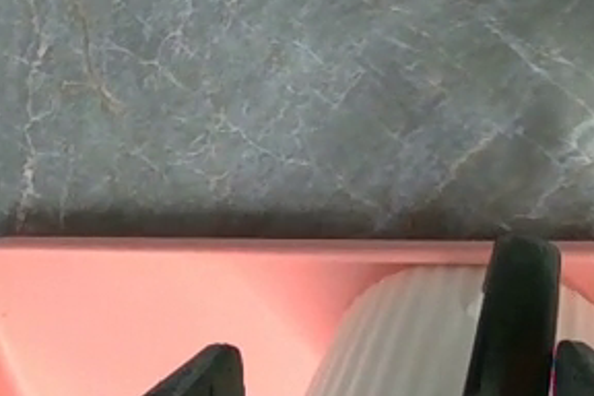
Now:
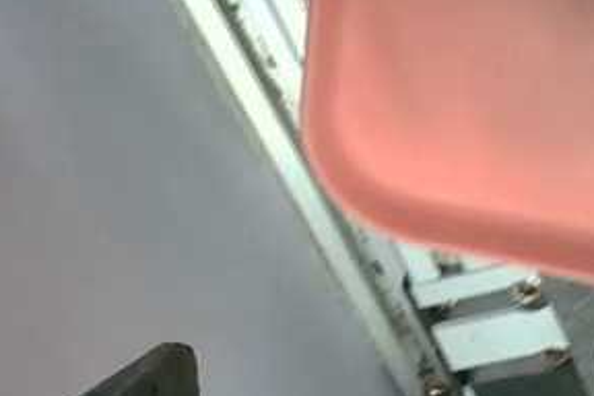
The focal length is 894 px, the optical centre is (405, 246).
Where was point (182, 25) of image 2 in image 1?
out of view
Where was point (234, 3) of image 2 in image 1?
out of view
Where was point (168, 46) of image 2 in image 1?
out of view
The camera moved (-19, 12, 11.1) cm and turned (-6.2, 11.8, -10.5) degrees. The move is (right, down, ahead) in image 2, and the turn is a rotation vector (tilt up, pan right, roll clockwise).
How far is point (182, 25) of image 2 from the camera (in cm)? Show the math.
Match in image 1: out of view, so can't triangulate
Estimated depth ≈ 27.5 cm
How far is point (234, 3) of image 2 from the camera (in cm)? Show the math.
Match in image 1: out of view, so can't triangulate
Estimated depth ≈ 26.8 cm
